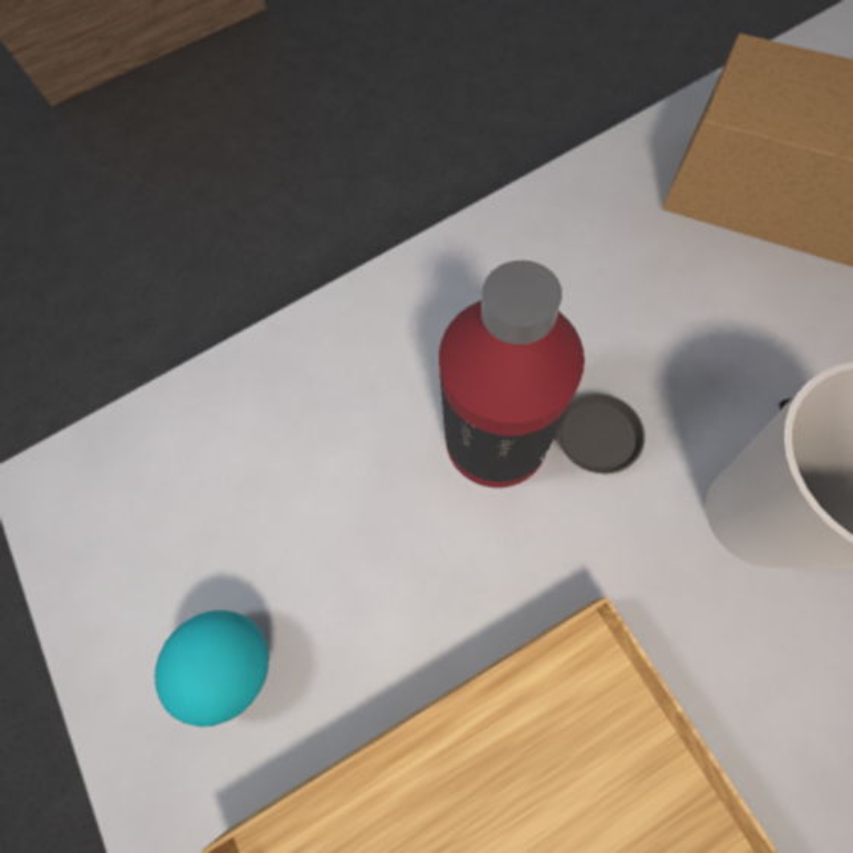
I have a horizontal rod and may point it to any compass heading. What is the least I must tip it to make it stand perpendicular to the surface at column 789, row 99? 90°.
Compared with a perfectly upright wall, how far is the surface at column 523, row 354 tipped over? 33°.
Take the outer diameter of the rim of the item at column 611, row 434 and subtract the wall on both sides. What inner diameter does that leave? 5.2 cm.
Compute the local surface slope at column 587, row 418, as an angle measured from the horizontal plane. 0°.
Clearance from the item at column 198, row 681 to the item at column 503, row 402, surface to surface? 14.7 cm.
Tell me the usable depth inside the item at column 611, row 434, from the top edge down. 0.6 cm.
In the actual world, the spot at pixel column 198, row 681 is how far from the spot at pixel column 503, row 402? 19.7 cm.
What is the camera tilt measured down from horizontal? 68°.
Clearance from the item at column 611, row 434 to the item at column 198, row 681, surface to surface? 20.6 cm.
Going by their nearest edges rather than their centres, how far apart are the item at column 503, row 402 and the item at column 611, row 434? 0.4 cm.
